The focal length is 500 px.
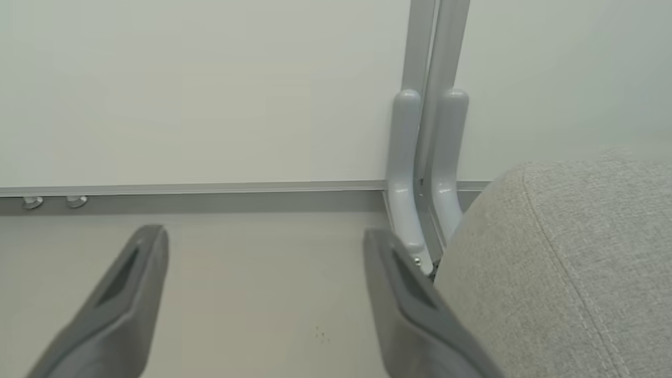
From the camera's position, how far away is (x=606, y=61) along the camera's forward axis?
28.96 inches

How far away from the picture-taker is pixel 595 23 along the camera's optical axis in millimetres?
705

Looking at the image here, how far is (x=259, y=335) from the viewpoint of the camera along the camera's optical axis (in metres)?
0.660

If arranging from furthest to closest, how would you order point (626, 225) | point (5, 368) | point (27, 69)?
point (27, 69), point (5, 368), point (626, 225)

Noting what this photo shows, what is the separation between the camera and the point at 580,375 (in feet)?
0.923

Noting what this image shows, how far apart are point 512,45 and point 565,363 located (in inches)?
20.54

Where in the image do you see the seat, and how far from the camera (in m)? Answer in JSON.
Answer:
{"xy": [627, 322], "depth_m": 0.287}

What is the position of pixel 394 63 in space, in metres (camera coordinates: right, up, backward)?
(0.079, 0.175, -0.720)

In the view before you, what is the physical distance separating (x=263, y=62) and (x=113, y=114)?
252 mm

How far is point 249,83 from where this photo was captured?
28.16 inches

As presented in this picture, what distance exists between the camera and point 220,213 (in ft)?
2.845

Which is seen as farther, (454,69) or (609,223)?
(454,69)

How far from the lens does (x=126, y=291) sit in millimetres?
86

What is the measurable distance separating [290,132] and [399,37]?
0.674 ft

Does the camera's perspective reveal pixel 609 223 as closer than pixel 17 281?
Yes

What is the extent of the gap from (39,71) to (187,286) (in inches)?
15.50

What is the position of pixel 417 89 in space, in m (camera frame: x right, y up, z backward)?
(0.114, 0.143, -0.746)

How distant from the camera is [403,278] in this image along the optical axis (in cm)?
9.7
